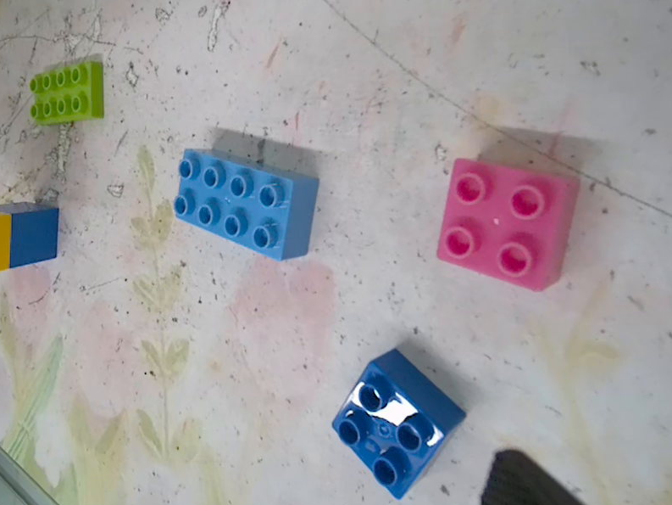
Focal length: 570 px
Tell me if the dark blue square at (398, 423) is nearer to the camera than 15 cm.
Nope
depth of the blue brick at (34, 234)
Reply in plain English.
The camera sees the blue brick at (34, 234) at a depth of 32.7 cm.
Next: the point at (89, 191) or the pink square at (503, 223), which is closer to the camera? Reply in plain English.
Measured from the camera, the closer of the point at (89, 191) and the pink square at (503, 223) is the pink square at (503, 223).
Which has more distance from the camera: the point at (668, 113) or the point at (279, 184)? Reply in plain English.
When the point at (279, 184) and the point at (668, 113) are compared by camera distance, the farther is the point at (279, 184).
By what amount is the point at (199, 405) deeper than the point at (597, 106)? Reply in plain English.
Compared with the point at (597, 106), the point at (199, 405) is farther from the lens by 10.2 cm.
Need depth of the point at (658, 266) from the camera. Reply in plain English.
From where the picture was taken, the point at (658, 266) is about 19.1 cm away.
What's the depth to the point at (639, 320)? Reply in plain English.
In this image, the depth of the point at (639, 320) is roughly 19.5 cm.
